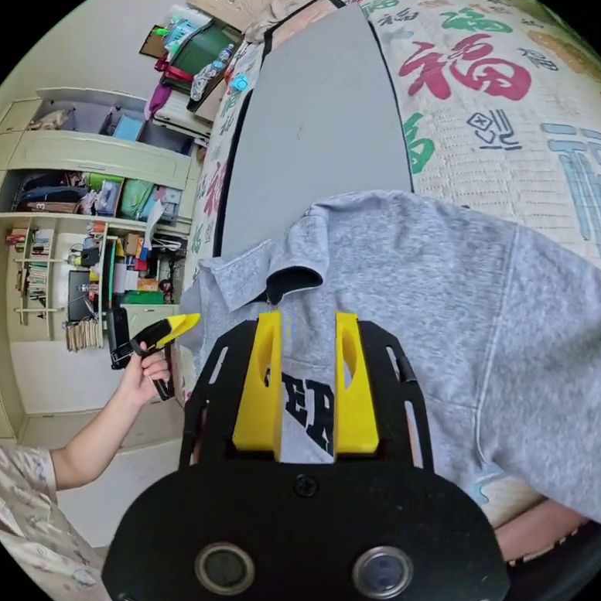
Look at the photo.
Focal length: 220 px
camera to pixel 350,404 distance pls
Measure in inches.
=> Around 2.7 in.
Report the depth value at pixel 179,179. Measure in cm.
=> Close to 219.3 cm.
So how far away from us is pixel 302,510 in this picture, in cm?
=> Somewhere near 3.5 cm.
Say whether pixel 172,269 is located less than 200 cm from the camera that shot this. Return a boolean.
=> False
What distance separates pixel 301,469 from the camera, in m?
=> Maybe 0.045 m.
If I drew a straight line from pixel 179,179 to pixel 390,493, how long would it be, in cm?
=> Approximately 302.6 cm.
